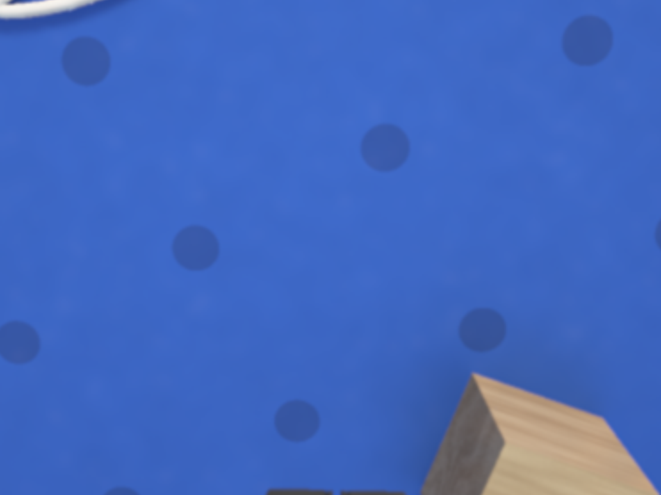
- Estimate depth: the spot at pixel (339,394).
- roughly 22.8 cm
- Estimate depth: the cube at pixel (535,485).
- roughly 19.7 cm
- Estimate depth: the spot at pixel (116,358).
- roughly 22.3 cm
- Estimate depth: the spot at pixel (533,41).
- roughly 20.5 cm
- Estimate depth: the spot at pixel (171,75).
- roughly 20.3 cm
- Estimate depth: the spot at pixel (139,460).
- roughly 23.1 cm
